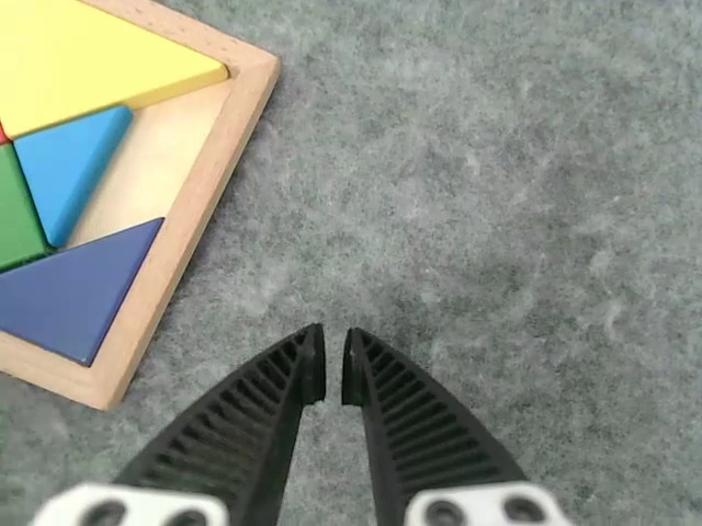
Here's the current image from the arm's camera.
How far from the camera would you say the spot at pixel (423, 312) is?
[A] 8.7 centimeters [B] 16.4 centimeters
[B]

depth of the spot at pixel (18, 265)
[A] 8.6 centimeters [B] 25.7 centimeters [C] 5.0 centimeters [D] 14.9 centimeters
[D]

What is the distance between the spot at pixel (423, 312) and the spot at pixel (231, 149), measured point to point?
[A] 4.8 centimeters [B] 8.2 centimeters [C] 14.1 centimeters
[B]

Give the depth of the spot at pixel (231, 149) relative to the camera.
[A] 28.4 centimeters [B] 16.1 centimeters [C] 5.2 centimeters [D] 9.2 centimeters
[B]

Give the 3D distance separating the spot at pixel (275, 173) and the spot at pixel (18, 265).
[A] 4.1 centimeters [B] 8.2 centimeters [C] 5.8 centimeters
[B]

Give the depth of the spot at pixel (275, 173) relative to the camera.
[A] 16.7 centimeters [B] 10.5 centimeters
[A]

